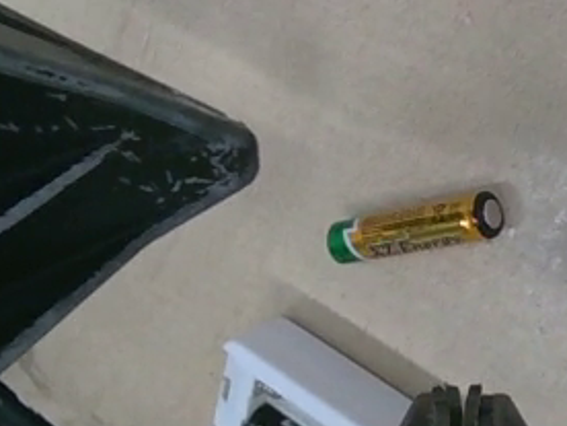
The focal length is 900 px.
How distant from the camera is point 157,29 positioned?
24.5cm

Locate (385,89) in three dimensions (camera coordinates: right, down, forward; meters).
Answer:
(0.023, -0.028, 0.200)

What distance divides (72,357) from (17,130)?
0.171 meters

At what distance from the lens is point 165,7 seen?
0.242 meters

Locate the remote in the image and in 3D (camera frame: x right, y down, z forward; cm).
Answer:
[298,416], at (0.4, 4.9, 21.7)

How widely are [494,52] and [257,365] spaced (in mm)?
92

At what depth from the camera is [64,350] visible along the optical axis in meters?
0.308

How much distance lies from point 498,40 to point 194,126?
2.47 inches

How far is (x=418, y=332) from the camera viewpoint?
0.686 ft

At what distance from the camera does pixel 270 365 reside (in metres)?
0.215

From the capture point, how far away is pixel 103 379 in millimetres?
298

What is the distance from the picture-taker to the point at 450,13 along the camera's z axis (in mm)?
185

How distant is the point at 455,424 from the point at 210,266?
0.145 metres

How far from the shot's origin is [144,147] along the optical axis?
0.545ft

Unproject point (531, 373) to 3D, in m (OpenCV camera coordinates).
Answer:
(0.054, 0.035, 0.190)
